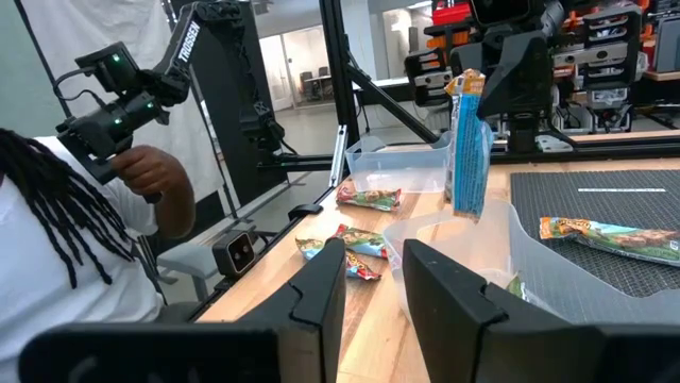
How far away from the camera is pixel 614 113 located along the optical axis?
1927 millimetres

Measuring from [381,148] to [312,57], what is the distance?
141.97 inches

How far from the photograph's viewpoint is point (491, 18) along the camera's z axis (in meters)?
0.30

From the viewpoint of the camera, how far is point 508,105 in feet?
0.90

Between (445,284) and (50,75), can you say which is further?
(50,75)

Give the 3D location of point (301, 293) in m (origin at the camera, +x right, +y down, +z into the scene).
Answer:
(-0.008, 0.020, 0.068)

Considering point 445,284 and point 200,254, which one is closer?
point 445,284

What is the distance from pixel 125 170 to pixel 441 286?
460 mm

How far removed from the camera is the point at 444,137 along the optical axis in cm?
69.9

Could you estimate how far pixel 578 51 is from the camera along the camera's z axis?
26.8 cm

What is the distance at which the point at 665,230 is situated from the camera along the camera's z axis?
1.297 feet

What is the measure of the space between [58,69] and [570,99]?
2.93 metres

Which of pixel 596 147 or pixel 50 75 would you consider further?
pixel 50 75

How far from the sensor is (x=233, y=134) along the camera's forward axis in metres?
2.93

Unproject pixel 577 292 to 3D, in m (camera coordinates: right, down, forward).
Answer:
(0.185, 0.077, 0.265)

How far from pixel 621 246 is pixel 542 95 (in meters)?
0.21

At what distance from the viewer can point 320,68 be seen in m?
4.11

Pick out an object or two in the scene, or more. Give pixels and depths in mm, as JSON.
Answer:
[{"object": "person", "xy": [64, 234], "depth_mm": 440}]
